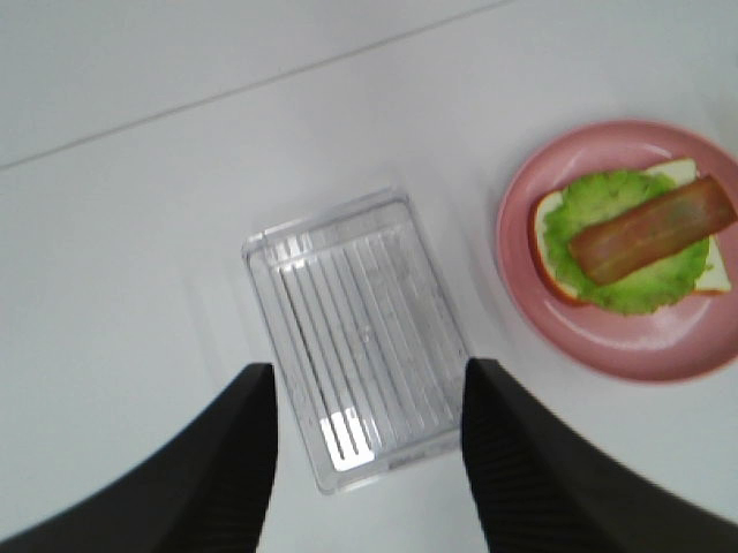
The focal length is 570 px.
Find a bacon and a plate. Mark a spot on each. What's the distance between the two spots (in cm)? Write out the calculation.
Bacon: at (660, 227), depth ≈ 42.2 cm
Plate: at (687, 339), depth ≈ 43.0 cm
Difference in the image plane ≈ 8.7 cm
Depth difference = 43.0 - 42.2 = 0.8 cm
Straight-line distance = sqrt(difference in the image plane^2 + depth difference^2) = sqrt(8.7^2 + 0.8^2) = 8.7 cm
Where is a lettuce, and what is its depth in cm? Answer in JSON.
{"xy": [595, 198], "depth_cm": 43.6}
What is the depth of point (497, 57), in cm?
50.3
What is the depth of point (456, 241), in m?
0.467
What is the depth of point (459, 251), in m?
0.465
